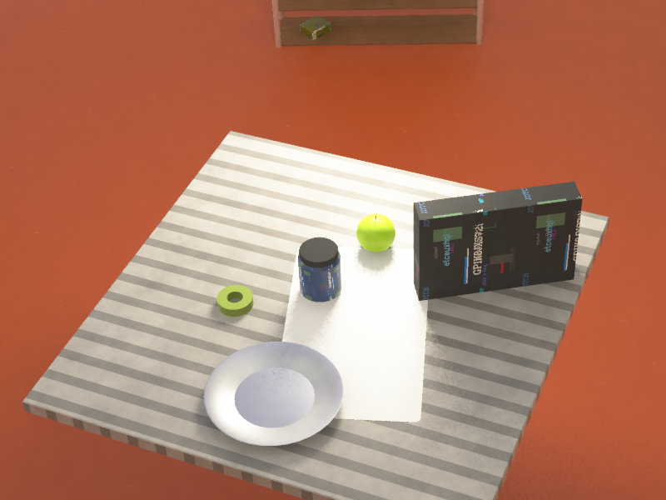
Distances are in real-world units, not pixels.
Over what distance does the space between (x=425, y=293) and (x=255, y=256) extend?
1.208 ft

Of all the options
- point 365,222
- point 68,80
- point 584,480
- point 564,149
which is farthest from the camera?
point 68,80

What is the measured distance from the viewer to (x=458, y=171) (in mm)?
4138

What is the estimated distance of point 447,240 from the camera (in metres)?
2.610

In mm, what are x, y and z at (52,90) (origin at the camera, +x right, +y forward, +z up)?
(-921, 4533, 522)

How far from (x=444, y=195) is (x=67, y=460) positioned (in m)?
1.161

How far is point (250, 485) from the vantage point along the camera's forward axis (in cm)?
328.3

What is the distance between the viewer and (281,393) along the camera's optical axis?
253.1 centimetres

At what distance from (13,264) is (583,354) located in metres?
1.598

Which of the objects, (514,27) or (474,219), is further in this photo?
(514,27)

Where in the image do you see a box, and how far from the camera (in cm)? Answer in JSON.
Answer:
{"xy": [495, 240], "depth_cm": 263.0}

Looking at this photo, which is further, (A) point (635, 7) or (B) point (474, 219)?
(A) point (635, 7)

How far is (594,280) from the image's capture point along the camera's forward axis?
3.763 m

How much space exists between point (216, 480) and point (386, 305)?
32.96 inches

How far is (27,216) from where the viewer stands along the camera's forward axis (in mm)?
4058

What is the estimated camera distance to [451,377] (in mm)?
2550

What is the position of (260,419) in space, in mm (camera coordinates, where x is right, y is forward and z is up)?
(-131, 2487, -304)

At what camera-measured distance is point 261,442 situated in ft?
7.967
